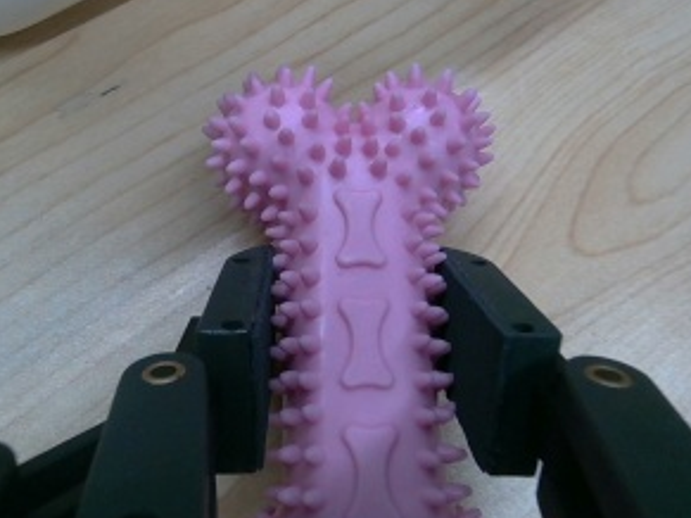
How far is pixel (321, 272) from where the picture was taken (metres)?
About 0.081 m.

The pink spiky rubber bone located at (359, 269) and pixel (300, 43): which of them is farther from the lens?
Pixel (300, 43).

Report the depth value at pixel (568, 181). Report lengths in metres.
About 0.133 m.

